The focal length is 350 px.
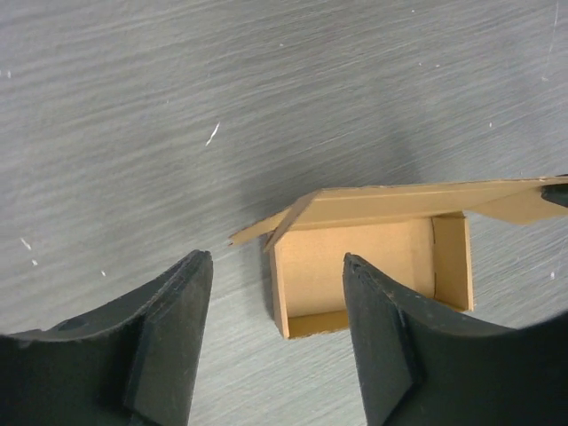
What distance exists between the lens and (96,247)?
0.999 feet

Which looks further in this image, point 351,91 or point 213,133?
point 351,91

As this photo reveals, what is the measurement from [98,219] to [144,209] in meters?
0.040

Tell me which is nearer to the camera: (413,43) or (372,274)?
(372,274)

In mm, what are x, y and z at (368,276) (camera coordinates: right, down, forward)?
(26, 19, 110)

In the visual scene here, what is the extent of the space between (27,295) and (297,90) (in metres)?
0.304

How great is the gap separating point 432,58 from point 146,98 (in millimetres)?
300

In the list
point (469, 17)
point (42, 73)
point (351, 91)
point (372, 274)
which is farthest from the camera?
point (469, 17)

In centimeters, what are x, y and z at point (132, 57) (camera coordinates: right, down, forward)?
(-13.7, -14.2, 31.1)

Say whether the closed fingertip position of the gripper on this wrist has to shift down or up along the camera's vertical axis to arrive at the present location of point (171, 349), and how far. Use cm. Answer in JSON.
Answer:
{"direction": "down", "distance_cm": 1.8}

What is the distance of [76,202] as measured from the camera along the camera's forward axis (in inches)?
11.85

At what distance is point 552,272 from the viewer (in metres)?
0.410

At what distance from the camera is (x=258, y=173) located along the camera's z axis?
1.101ft

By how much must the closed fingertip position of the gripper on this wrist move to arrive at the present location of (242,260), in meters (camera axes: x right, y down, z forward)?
(-0.037, 0.025, 0.183)

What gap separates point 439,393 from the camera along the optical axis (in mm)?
62

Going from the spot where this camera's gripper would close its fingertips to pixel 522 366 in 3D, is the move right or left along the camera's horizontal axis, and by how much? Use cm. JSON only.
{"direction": "right", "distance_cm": 3.3}

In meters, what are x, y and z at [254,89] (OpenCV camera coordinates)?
(-0.029, -0.121, 0.335)

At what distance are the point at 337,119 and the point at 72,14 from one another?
0.841 feet

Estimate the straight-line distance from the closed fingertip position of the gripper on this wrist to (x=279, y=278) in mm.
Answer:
150

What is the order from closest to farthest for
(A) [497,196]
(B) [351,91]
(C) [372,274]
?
(C) [372,274], (A) [497,196], (B) [351,91]

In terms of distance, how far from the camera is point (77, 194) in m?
0.301

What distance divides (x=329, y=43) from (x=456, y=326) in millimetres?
344

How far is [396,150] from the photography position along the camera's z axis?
1.204ft

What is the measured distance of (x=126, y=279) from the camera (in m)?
0.310

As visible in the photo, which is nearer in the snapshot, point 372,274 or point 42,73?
point 372,274

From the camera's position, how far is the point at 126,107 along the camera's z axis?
0.310 meters

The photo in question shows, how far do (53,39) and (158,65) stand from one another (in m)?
0.087
